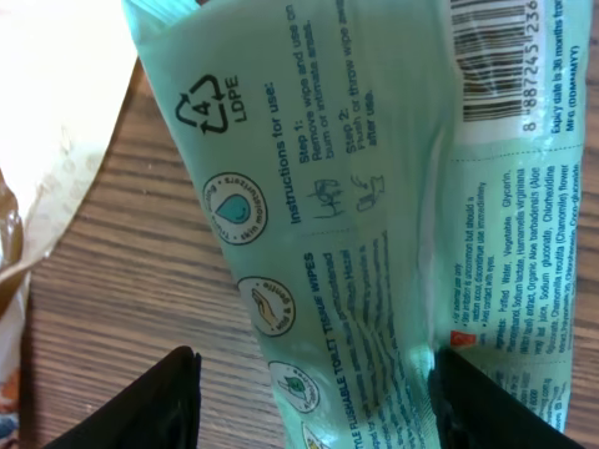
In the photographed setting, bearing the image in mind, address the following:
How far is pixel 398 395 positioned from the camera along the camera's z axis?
91 millimetres

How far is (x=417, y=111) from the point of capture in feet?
0.244

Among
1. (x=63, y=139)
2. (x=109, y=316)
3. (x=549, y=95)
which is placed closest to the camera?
(x=549, y=95)

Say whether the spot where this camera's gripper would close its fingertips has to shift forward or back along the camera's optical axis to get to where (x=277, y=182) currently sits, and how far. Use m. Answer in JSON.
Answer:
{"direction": "back", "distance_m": 0.019}

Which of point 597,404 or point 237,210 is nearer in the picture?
point 237,210

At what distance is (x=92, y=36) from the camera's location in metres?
0.095

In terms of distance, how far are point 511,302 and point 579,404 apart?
5.3 centimetres

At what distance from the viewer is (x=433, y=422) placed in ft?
0.319

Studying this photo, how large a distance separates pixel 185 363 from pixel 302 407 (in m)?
0.028

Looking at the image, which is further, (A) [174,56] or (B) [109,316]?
(B) [109,316]

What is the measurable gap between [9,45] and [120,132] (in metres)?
0.028

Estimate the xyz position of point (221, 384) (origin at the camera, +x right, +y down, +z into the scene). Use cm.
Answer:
(-2.4, 5.0, 12.9)

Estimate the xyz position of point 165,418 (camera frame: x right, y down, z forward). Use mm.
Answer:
(-24, 35, 74)

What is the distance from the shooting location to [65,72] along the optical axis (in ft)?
0.320

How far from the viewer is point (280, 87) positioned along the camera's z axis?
7.0cm

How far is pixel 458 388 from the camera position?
73 millimetres

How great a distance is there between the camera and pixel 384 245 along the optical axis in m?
0.080

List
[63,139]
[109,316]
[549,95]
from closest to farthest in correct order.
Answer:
[549,95] → [63,139] → [109,316]

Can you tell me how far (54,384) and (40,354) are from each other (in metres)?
0.012

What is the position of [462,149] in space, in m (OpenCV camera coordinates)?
(0.031, -0.014, 0.074)

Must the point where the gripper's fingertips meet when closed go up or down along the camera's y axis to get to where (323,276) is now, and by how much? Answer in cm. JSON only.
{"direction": "up", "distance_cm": 2.4}

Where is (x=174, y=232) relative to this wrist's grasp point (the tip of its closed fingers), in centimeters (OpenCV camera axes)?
(-4.1, -3.2, 2.0)

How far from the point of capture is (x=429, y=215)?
0.262ft

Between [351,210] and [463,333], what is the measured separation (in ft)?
0.124

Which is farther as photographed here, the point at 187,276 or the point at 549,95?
the point at 187,276

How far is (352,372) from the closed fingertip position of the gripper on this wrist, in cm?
0.9

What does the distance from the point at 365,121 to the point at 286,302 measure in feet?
0.129
